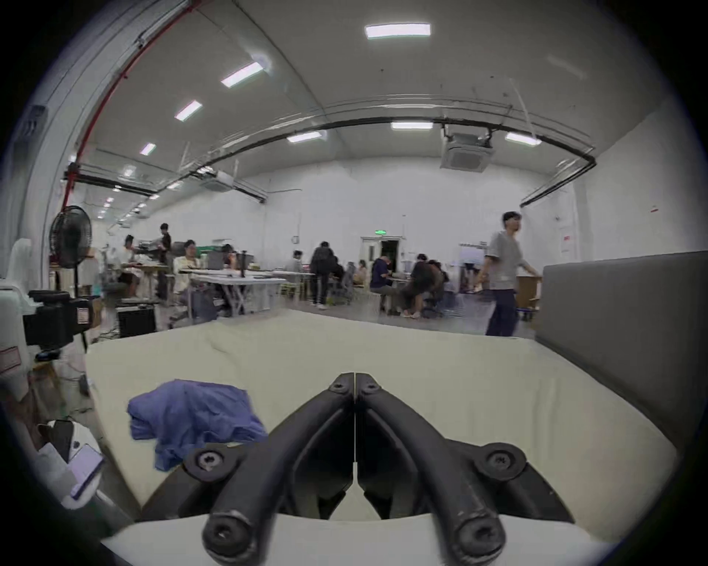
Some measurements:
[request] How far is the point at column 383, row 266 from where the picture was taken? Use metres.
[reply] I'd say 4.15 metres.
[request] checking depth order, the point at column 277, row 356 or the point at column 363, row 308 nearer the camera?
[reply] The closer one is the point at column 277, row 356.
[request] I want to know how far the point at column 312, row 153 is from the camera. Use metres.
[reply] Looks like 7.02 metres.
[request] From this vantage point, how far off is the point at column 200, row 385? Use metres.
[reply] The depth is 0.37 metres.
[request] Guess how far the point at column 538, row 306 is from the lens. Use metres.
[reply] 3.25 metres.
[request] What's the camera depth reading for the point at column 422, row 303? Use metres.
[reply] The camera is 4.17 metres from the point at column 422, row 303.
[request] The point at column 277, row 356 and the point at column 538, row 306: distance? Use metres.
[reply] The distance is about 4.86 metres.
